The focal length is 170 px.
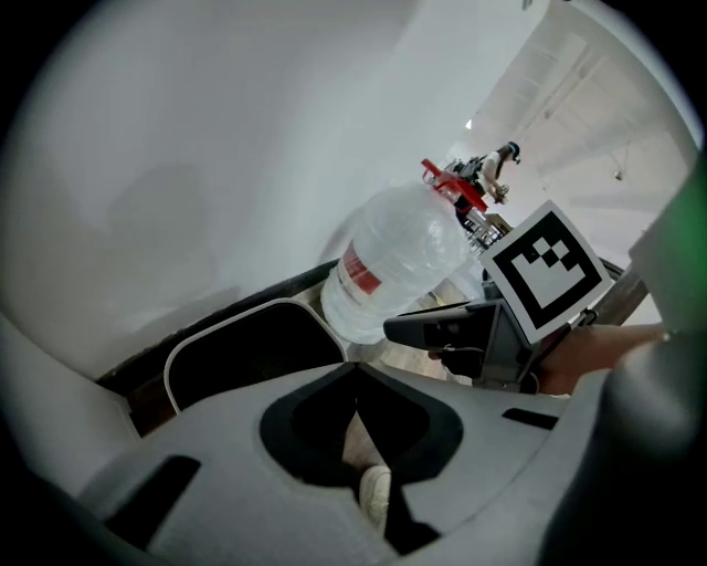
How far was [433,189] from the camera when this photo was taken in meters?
0.311

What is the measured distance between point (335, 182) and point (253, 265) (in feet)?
0.777

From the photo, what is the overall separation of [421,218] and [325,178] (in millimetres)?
206

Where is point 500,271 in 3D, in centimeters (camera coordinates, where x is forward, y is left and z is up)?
(9.8, -10.8, 0.8)

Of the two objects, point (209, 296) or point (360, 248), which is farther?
point (360, 248)

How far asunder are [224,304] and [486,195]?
8.354ft

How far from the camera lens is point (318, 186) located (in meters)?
0.287

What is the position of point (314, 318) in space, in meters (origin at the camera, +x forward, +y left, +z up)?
(0.303, 0.071, -0.067)

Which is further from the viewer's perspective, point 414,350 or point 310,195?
point 414,350

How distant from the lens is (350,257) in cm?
42.9

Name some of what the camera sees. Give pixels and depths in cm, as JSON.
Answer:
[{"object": "container", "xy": [249, 346], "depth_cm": 24.5}]

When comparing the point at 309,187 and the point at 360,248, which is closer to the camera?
the point at 309,187

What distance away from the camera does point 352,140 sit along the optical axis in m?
0.253

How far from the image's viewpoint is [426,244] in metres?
0.320

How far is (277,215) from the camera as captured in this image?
26.5 centimetres

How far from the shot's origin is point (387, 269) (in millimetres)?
364

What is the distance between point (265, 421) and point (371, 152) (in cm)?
43.8

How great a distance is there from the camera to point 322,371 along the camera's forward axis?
0.301ft
